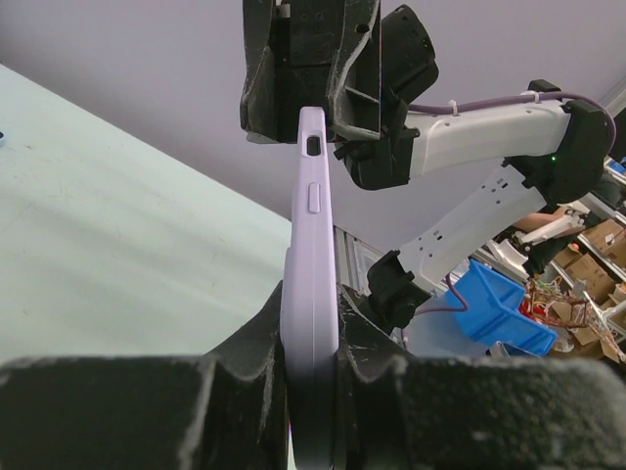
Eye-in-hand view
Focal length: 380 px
[INFO] the surface at (93, 114) camera distance (m): 0.734
[INFO] the surface at (246, 338) distance from lens (m): 0.092
[INFO] depth to the surface at (8, 275) (m): 0.375
[INFO] closest to lens, the surface at (575, 325) or the surface at (381, 208): surface at (381, 208)
[INFO] farther from camera (the surface at (469, 155) vs the surface at (434, 262)): surface at (434, 262)
